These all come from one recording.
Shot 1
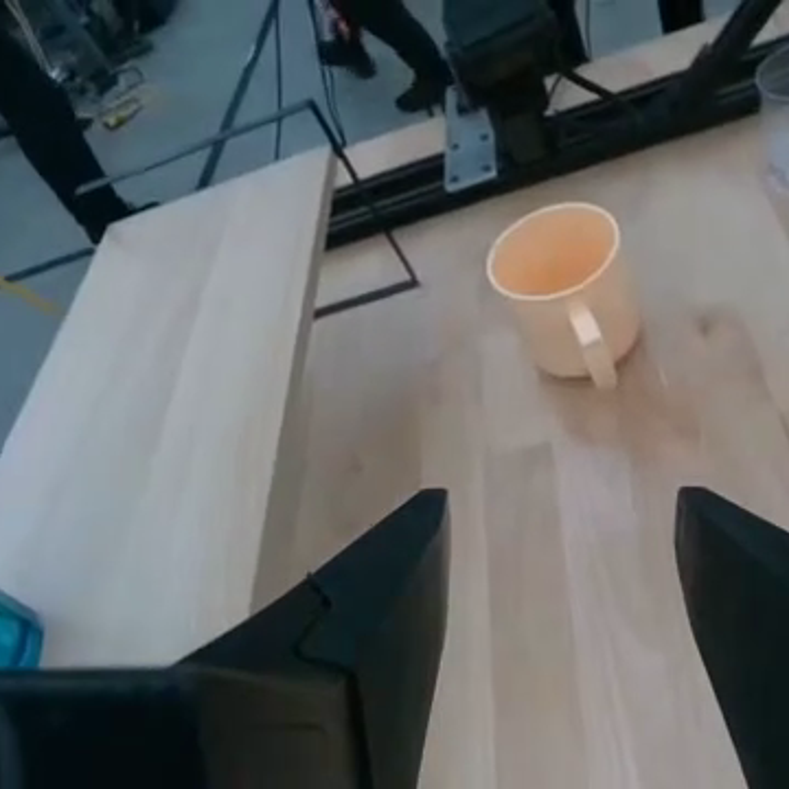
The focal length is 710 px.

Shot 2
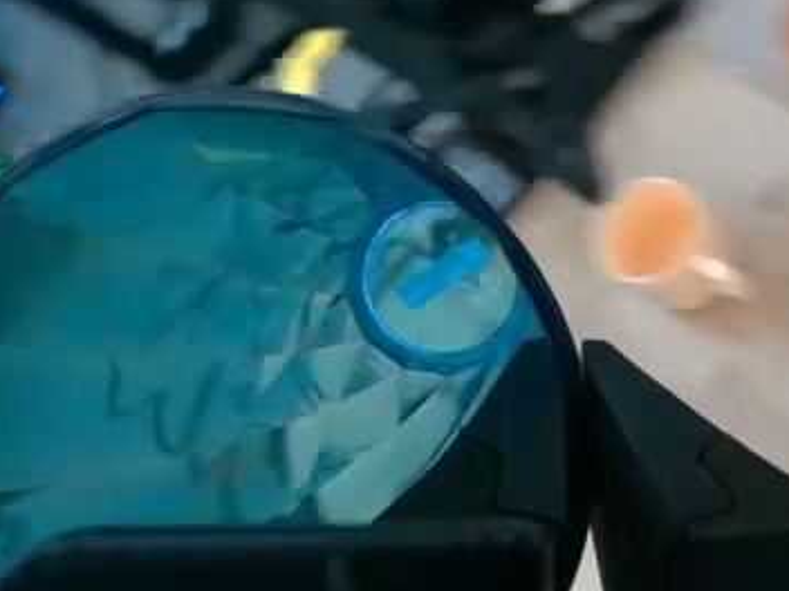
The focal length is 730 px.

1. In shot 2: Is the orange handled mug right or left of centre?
Right
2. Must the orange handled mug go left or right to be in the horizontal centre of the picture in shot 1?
Left
